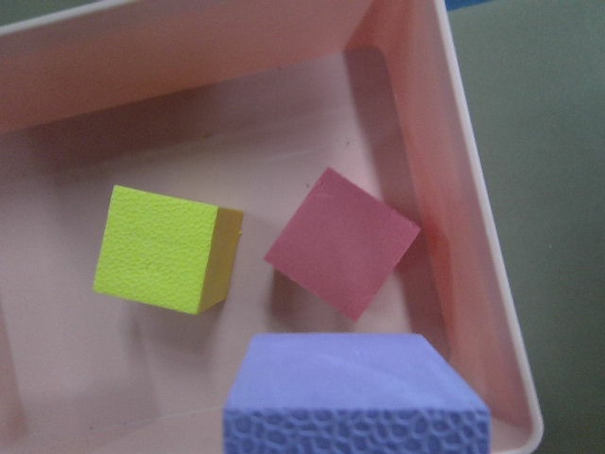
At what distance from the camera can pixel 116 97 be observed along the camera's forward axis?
29.3 centimetres

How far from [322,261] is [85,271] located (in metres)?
0.178

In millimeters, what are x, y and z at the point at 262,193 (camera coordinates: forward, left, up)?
(297, 28, 22)

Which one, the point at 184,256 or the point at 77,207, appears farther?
the point at 77,207

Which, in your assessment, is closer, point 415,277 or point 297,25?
point 297,25

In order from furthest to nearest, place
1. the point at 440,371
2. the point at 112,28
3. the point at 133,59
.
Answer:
the point at 133,59
the point at 112,28
the point at 440,371

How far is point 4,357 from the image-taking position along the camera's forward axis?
1.004 feet

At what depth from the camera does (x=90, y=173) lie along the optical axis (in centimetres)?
30.6

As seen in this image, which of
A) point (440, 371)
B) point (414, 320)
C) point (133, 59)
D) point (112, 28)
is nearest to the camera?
point (440, 371)

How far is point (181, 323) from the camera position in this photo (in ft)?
0.984

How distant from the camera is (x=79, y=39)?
0.219 meters

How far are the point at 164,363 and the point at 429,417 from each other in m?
0.261

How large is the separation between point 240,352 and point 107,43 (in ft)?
0.666

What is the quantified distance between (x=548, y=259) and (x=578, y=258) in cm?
1.9

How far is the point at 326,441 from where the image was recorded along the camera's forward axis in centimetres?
7.7

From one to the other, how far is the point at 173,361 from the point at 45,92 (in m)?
0.190

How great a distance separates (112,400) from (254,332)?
111 mm

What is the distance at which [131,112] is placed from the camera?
30.4 centimetres

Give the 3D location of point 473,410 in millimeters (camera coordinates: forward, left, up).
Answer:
(76, -29, -32)

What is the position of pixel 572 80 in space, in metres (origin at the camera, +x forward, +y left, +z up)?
(0.287, -0.177, 0.096)

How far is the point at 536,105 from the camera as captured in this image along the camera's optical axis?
0.289m

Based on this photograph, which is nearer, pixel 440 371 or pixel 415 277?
pixel 440 371

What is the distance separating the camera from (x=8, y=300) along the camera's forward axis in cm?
30.9
